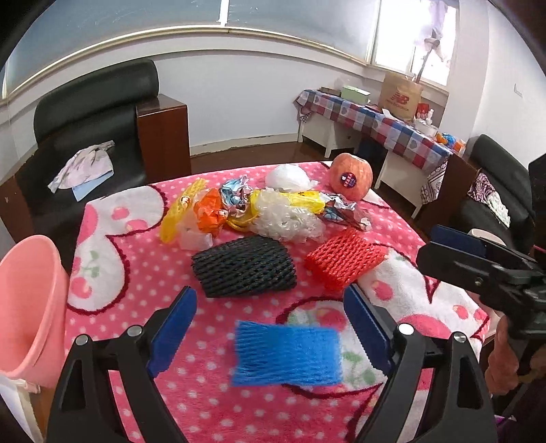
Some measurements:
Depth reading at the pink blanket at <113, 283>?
About 182 mm.
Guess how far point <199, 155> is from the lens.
About 1466 mm.
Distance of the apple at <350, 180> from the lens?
About 309 mm.
